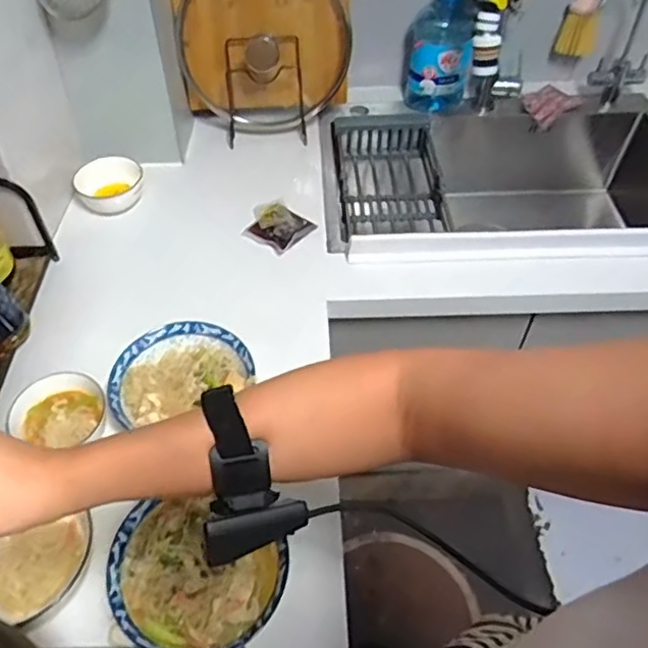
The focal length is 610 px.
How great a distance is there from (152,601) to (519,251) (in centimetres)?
69.8

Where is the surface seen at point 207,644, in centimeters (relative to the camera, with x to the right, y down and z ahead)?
(-10.9, 29.8, 58.3)

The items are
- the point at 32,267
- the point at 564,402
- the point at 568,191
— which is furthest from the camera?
the point at 568,191

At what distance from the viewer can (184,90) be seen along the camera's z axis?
1080 mm

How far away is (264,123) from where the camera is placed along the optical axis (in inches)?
44.78

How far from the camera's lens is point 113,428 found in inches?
29.41

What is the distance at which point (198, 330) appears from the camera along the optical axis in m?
0.810

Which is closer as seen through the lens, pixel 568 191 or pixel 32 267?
pixel 32 267

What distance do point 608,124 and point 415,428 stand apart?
3.643ft

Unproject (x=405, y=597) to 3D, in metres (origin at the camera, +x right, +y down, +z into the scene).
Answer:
(0.173, 0.592, 1.376)

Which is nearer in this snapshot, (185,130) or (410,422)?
(410,422)

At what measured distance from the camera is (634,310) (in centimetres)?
95.8

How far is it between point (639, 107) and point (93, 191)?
106.1cm

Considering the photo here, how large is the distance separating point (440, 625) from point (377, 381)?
115.8 cm

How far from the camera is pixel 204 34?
1039 mm

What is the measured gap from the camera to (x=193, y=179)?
1.176m

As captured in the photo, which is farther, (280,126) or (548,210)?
(548,210)

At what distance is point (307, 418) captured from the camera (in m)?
0.388

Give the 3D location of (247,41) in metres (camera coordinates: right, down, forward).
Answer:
(-0.131, -0.482, 1.019)

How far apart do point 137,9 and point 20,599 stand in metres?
0.800

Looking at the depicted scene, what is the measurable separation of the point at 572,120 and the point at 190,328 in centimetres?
89.8

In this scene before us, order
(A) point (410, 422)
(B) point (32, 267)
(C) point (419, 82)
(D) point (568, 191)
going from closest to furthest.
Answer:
1. (A) point (410, 422)
2. (B) point (32, 267)
3. (C) point (419, 82)
4. (D) point (568, 191)

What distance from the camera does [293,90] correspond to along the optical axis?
1138 mm
